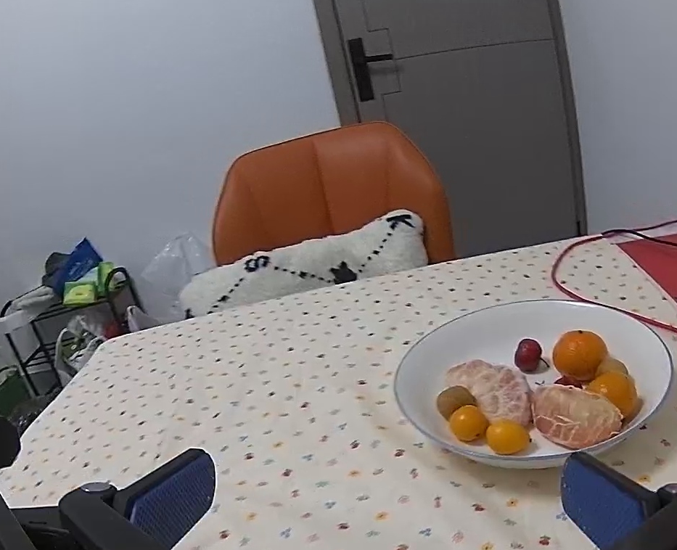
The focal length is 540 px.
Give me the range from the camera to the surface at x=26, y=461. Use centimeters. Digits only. 48.0
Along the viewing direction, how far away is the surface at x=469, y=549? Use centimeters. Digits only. 27.5
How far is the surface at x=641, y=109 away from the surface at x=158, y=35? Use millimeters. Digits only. 1707
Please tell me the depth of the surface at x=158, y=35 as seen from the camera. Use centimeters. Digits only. 187.1
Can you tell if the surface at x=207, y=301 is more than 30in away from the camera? Yes
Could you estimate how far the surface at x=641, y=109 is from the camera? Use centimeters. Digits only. 134.3
